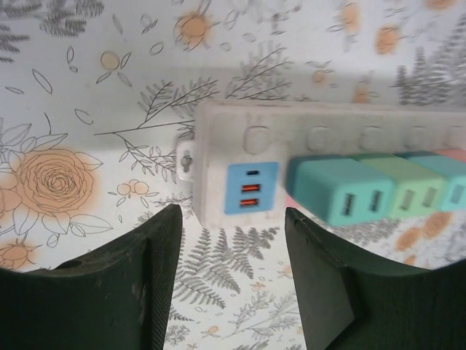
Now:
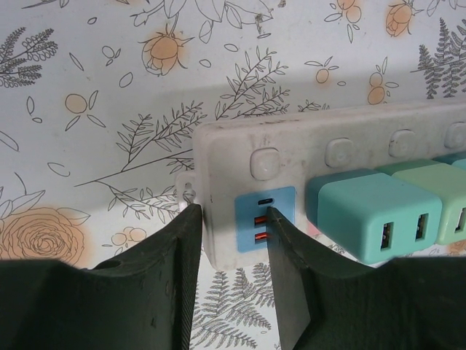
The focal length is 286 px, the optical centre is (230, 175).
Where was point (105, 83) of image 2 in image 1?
[138, 47]
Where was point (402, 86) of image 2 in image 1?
[381, 97]
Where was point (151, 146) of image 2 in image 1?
[167, 111]
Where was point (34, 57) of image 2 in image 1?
[82, 12]
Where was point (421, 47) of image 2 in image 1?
[400, 67]
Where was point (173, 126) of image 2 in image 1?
[189, 96]
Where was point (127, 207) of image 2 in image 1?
[137, 161]
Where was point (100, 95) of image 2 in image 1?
[132, 57]
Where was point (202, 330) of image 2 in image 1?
[180, 285]
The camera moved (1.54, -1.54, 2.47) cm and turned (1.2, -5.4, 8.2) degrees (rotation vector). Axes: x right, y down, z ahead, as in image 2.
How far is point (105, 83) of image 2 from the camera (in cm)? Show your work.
Match in image 1: (138, 47)
Lens distortion: small
Without the rotation = (138, 47) rotated by (-1.2, 5.4, -8.2) degrees = (151, 70)
Shift in x = 151 - 105 = 46 px
Pixels from centre = 151 - 230 = -79 px
Depth = (focal length * move right - pixels from centre * move ahead) / shift = (286 * 1.54 - (-79) * 2.47) / 46 = (440.44 - (-195.13)) / 46 = 635.57 / 46 = 13.8 cm
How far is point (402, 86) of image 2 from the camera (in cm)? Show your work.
Match in image 1: (381, 97)
Lens distortion: small
Without the rotation = (381, 97) rotated by (-1.2, 5.4, -8.2) degrees = (403, 76)
Shift in y = 76 - 86 = -10 px
Pixels from centre = 76 - 175 = -99 px
Depth = (focal length * move down - pixels from centre * move ahead) / shift = (286 * (-1.54) - (-99) * 2.47) / (-10) = (-440.44 - (-244.53)) / (-10) = -195.91 / (-10) = 19.6 cm
